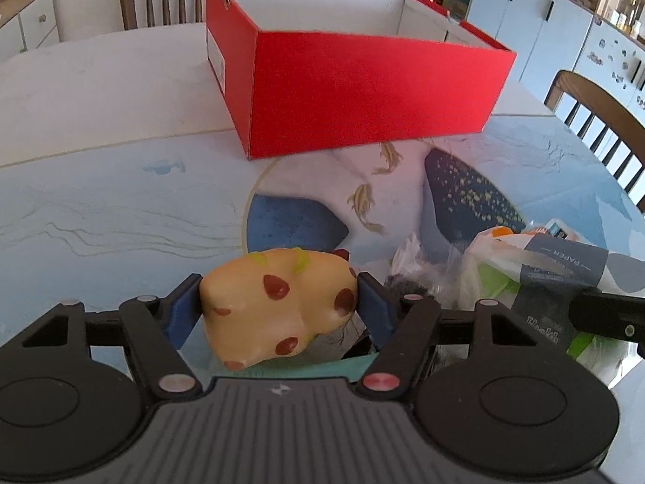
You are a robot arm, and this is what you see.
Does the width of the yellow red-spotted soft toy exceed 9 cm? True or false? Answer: False
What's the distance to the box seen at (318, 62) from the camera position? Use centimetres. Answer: Estimated at 22.5 cm.
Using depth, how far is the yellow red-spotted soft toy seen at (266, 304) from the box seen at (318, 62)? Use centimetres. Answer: roughly 16.8 cm
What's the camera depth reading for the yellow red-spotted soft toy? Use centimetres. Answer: Roughly 12.5 cm from the viewpoint.
